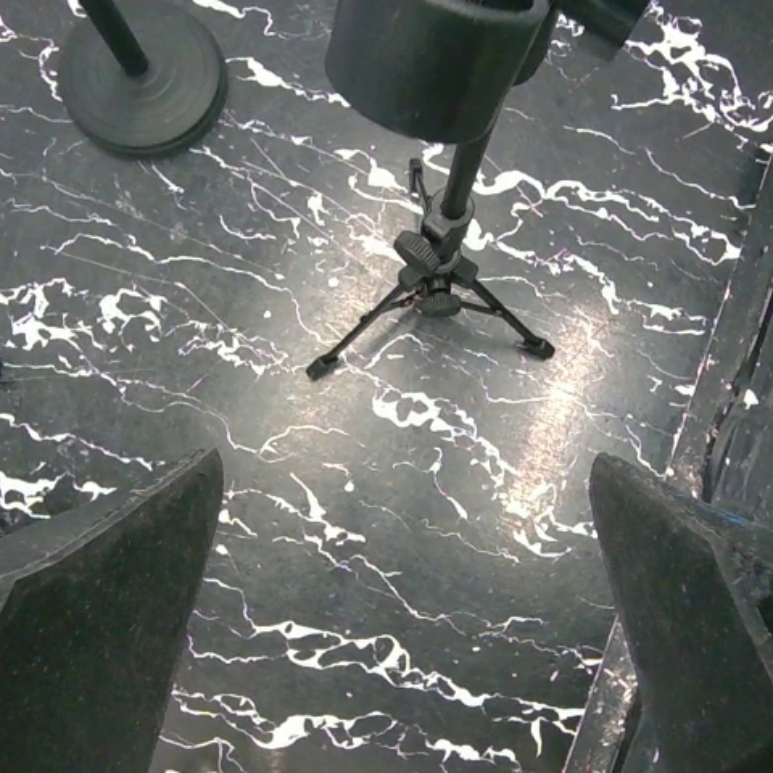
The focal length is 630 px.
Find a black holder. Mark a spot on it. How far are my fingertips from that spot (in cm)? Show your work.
Where the fingertips would meet: at (405, 468), depth ~ 14.9 cm
Black holder: at (144, 103), depth ~ 41.2 cm
Forward = object depth - fingertip depth = 41.2 - 14.9 = 26.3 cm
Right of the fingertips ~ -17.6 cm
Down from the fingertips ~ -20.8 cm
Distance = sqrt(forward**2 + right**2 + down**2) = sqrt(26.3**2 + (-17.6)**2 + (-20.8)**2) = 37.9 cm
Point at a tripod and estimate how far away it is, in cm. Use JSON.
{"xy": [430, 258], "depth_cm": 27.8}
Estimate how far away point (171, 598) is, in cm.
11.9
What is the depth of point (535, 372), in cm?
42.8
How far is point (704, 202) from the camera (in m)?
0.448
